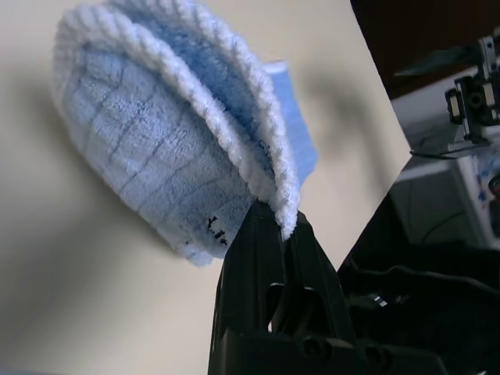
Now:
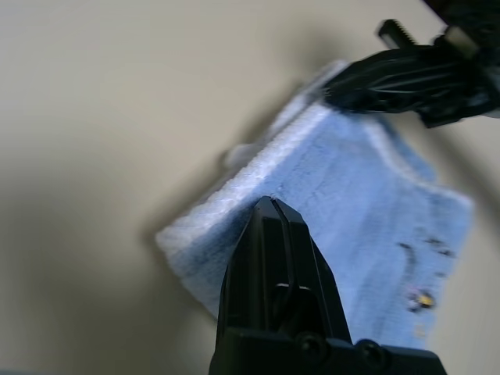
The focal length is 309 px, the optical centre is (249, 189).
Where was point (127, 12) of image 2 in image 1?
out of view
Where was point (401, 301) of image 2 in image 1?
hidden
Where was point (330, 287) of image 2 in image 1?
on the gripper
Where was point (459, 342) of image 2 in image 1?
hidden
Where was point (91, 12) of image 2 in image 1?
out of view
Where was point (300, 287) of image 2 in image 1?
on the gripper
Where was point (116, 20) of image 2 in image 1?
out of view
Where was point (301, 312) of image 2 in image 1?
on the gripper
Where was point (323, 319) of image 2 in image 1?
on the gripper
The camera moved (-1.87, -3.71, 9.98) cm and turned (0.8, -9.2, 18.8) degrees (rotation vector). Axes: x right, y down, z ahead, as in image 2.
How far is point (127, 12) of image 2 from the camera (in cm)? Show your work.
Match in image 1: out of view, so can't triangulate
Estimated depth: about 19.6 cm
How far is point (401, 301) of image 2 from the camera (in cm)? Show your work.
Match in image 1: hidden, so can't triangulate
Estimated depth: about 14.7 cm
